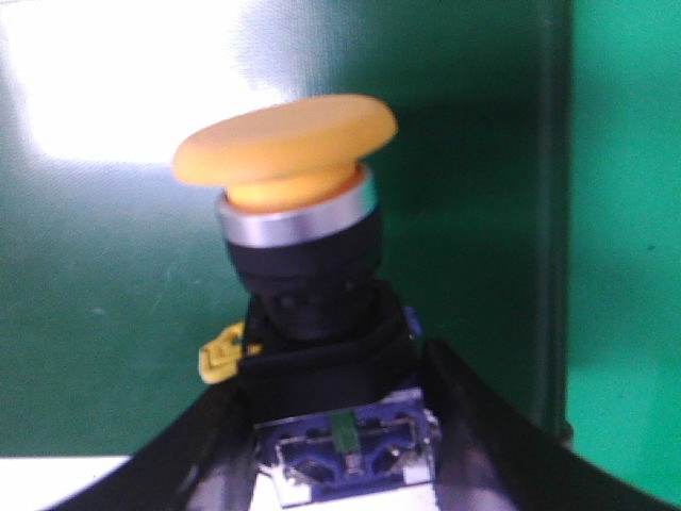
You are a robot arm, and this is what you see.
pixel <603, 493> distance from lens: 0.062 m
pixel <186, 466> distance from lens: 0.071 m
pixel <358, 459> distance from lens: 0.099 m
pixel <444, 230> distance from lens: 0.160 m
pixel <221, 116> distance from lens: 0.156 m
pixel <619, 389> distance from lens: 0.237 m
